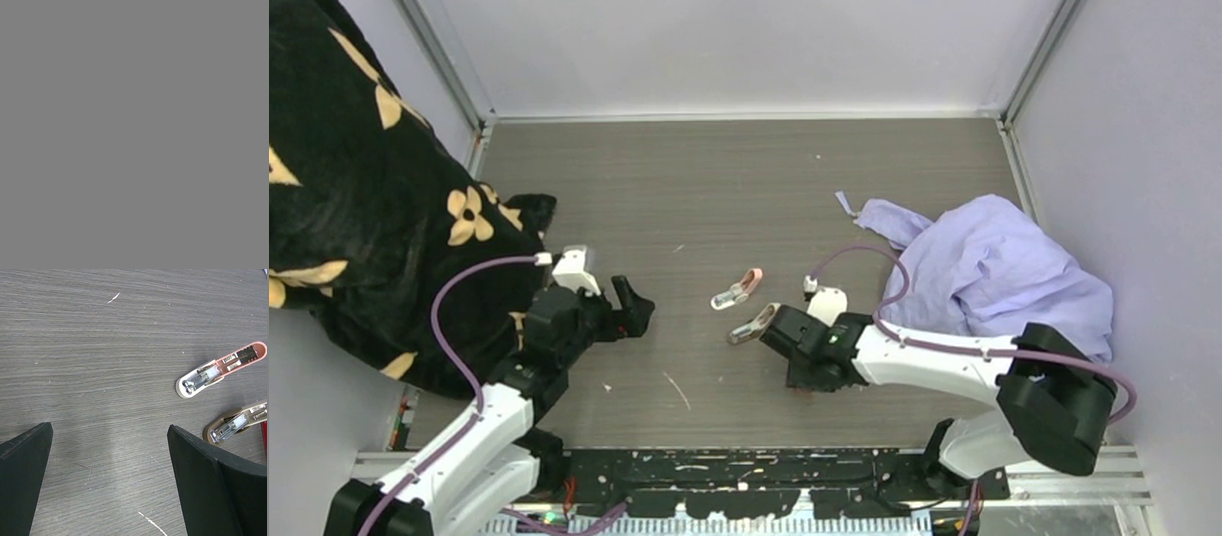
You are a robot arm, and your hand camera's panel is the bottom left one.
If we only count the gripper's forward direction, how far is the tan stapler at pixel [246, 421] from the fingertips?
That'd be 0.079 m.
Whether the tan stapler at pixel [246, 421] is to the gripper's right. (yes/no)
Yes.
